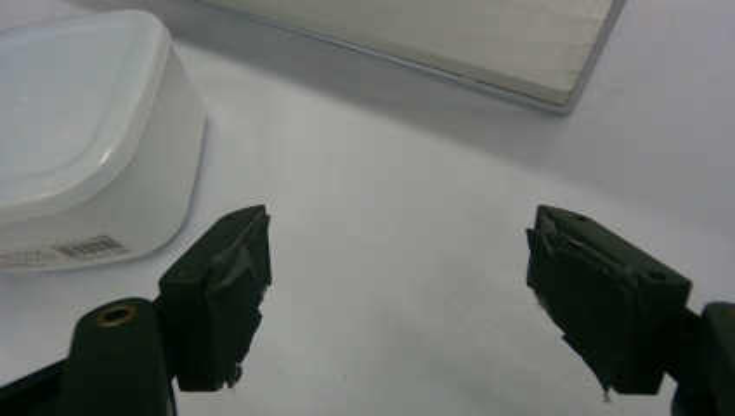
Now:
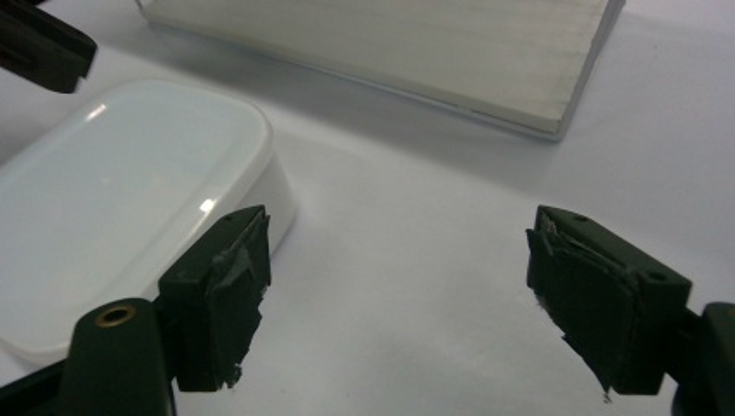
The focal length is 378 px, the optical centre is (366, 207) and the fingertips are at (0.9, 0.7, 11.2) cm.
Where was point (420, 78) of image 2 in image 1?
[420, 45]
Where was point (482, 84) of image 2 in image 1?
[488, 51]
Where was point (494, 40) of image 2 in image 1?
[502, 5]
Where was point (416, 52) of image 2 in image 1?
[417, 17]
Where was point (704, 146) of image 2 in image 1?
[720, 121]
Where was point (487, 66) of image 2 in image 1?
[494, 33]
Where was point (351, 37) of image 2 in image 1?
out of view
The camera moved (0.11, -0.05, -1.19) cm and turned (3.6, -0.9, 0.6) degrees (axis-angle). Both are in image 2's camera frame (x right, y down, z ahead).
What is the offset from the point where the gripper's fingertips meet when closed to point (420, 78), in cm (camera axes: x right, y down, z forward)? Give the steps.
Match in image 1: (420, 45)
Lens distortion: small
With the camera's turn undone = (420, 45) rotated by (-3.6, 0.9, -0.6) degrees = (423, 72)
Disparity in y = 72 - 78 = -6 px, too small to triangulate
Depth: about 25.0 cm
Right of the camera = (x - centre x) * depth / focal length = (420 - 366) * 25.0 / 378 = 3.6 cm
Down from the camera = (y - centre y) * depth / focal length = (78 - 207) * 25.0 / 378 = -8.5 cm
From the fingertips = (right, down, depth) - fingertips = (3.6, -8.5, 25.0) - (0.9, 0.7, 11.2) = (2.7, -9.2, 13.8) cm
Between the fingers? no
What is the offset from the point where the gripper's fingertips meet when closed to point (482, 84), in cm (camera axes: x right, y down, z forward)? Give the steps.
Match in image 1: (488, 51)
Lens distortion: small
With the camera's turn undone = (488, 51) rotated by (-3.6, 0.9, -0.6) degrees = (490, 76)
Disparity in x = 490 - 482 = 8 px, too small to triangulate
Depth: about 23.8 cm
Right of the camera = (x - centre x) * depth / focal length = (482 - 366) * 23.8 / 378 = 7.3 cm
Down from the camera = (y - centre y) * depth / focal length = (84 - 207) * 23.8 / 378 = -7.7 cm
From the fingertips = (right, down, depth) - fingertips = (7.3, -7.7, 23.8) - (0.9, 0.7, 11.2) = (6.4, -8.4, 12.6) cm
Between the fingers? no
